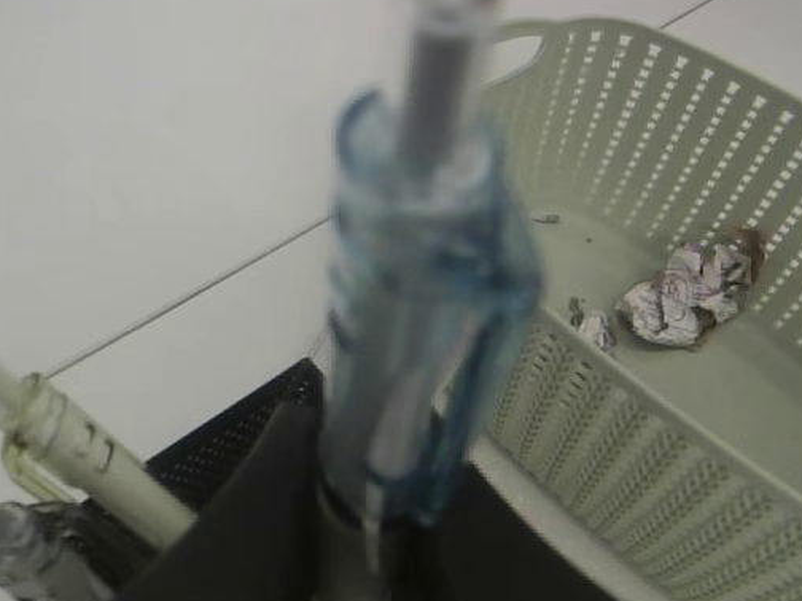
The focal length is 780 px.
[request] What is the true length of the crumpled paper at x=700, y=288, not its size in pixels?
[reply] 0.064 m
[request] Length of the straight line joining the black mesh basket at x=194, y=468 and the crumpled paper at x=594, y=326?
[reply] 0.167 m
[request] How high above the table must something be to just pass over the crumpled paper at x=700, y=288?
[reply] 0.035 m
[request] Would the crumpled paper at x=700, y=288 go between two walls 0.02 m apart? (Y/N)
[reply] N
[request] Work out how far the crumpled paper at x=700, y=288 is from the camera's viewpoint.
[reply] 0.321 m
